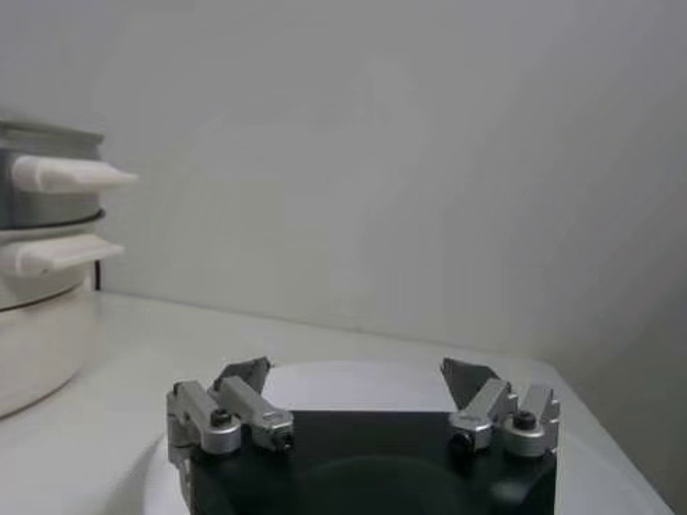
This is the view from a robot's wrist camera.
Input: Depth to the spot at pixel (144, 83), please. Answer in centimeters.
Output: 61.9 centimeters
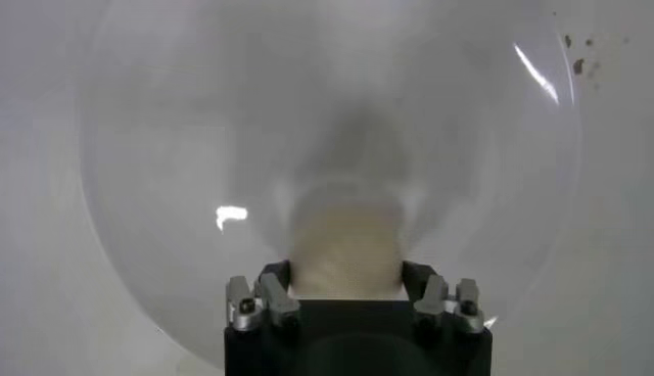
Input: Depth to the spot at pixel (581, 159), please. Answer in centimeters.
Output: 25.1 centimeters
